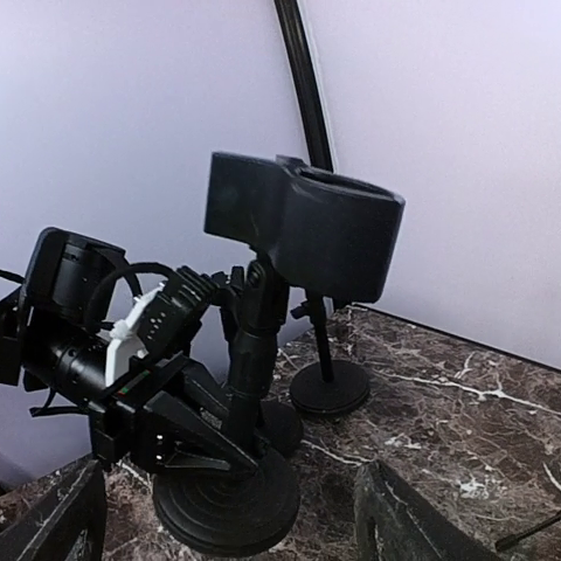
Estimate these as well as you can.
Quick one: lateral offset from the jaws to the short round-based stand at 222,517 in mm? 5 millimeters to the left
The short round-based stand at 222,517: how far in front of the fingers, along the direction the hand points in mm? 84 millimeters
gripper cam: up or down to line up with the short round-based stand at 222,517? down
